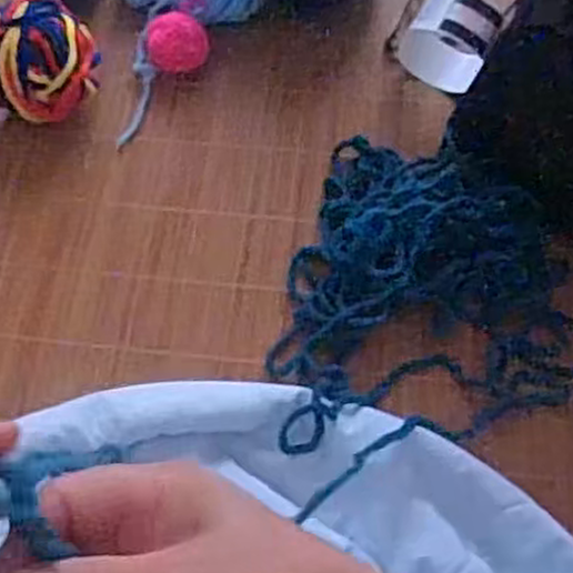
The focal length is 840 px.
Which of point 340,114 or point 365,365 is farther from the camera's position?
point 340,114

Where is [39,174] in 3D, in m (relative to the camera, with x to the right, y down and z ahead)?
(-0.200, -0.090, 0.670)

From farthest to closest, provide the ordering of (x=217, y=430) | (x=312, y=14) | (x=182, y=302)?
(x=312, y=14) → (x=182, y=302) → (x=217, y=430)

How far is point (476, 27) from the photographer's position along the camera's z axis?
635mm

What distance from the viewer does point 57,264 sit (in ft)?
2.101

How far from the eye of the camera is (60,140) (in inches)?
26.84

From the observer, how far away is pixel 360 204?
2.028 ft

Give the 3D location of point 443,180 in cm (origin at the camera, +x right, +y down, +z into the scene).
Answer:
(11.6, -7.9, 62.1)

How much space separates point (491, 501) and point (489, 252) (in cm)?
17.6

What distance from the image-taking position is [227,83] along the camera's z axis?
693 mm

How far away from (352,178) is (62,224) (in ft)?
0.754

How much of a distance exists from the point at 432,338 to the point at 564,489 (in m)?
0.132

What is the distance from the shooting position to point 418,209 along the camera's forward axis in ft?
1.993

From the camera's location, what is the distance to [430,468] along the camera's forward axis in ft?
1.807

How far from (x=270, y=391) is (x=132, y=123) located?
264 millimetres

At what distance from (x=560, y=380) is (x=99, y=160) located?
1.280 feet

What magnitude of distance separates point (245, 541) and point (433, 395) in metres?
0.345

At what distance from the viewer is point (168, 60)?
683mm

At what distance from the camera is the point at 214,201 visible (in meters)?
0.658

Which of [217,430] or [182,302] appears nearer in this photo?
[217,430]

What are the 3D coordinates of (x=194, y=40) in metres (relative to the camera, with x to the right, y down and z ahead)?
(-0.075, -0.203, 0.679)

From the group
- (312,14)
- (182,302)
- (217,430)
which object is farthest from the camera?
(312,14)

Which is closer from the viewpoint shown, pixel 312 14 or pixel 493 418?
pixel 493 418
